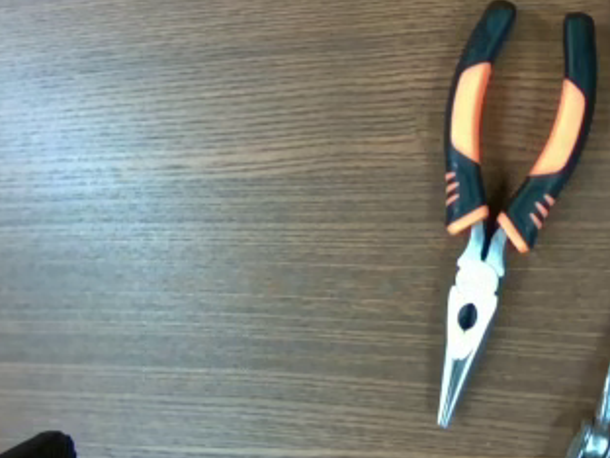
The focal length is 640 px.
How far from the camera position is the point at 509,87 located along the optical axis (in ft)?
0.809

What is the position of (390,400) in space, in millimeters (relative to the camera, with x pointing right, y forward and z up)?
(36, 261, -71)

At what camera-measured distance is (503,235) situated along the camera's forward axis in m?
0.234

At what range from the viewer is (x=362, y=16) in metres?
0.265

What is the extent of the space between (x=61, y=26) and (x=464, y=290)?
0.721 feet

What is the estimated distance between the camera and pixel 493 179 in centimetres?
24.8

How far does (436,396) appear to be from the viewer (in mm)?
255

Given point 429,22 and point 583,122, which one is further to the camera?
point 429,22

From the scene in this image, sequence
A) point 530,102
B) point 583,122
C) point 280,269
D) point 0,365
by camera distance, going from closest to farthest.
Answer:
1. point 583,122
2. point 530,102
3. point 280,269
4. point 0,365

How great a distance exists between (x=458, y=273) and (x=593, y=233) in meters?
0.056

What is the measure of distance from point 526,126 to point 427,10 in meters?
0.063

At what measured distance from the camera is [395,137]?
10.27 inches

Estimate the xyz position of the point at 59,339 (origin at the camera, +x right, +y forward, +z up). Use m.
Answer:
(-0.112, 0.309, -0.051)

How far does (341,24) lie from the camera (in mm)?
268

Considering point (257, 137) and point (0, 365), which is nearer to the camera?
point (257, 137)

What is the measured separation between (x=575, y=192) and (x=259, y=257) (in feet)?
0.441

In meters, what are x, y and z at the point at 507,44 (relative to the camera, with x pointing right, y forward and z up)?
(0.081, 0.247, 0.074)

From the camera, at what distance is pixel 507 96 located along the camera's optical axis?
0.809ft

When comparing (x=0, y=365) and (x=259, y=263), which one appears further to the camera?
(x=0, y=365)

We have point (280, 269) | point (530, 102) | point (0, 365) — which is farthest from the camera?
point (0, 365)

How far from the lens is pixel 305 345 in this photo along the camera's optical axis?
0.273m

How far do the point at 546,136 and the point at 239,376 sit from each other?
6.48 inches
